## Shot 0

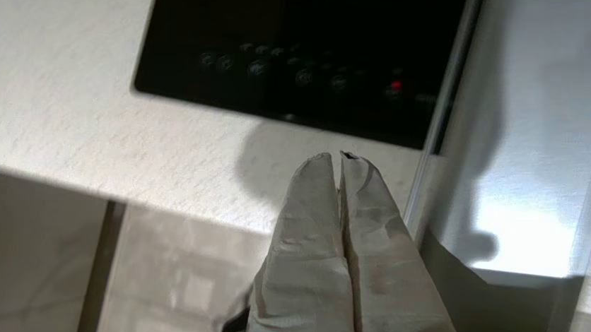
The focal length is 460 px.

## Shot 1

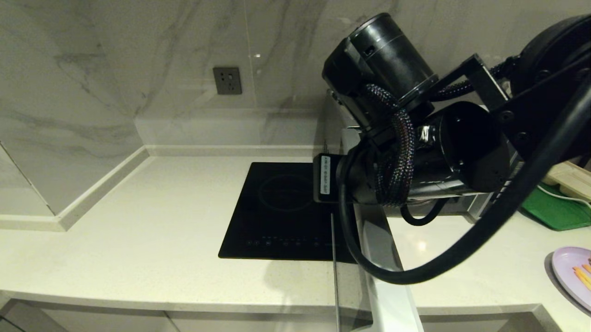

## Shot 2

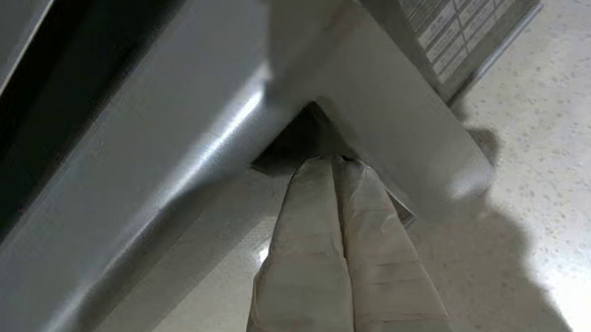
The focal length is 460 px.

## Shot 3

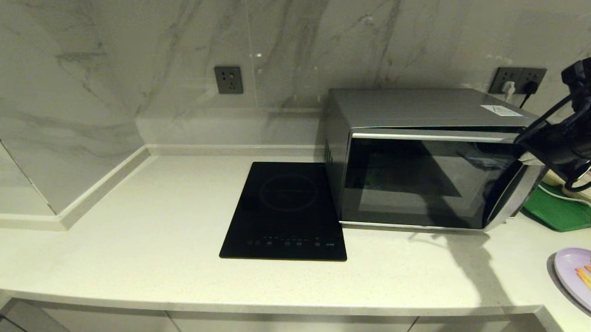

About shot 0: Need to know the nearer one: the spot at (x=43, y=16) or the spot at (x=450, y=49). The spot at (x=450, y=49) is in front.
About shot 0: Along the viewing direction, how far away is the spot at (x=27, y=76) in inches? Depth: 18.5 inches.
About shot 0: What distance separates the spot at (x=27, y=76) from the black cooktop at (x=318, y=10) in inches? Roughly 12.0 inches in a straight line.
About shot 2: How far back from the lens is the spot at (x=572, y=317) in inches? Around 11.4 inches.
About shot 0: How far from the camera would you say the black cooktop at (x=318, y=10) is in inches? Close to 15.9 inches.
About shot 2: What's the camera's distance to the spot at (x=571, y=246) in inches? 11.5 inches or so.
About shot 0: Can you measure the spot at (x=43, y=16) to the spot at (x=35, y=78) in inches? I get 2.5 inches.
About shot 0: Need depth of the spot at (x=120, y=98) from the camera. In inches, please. The spot at (x=120, y=98) sits about 17.4 inches away.
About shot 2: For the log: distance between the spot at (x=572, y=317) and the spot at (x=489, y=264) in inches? Estimated: 2.3 inches.
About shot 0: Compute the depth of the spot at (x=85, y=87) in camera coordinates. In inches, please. That's 17.9 inches.
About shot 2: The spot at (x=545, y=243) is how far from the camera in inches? The spot at (x=545, y=243) sits about 11.7 inches away.
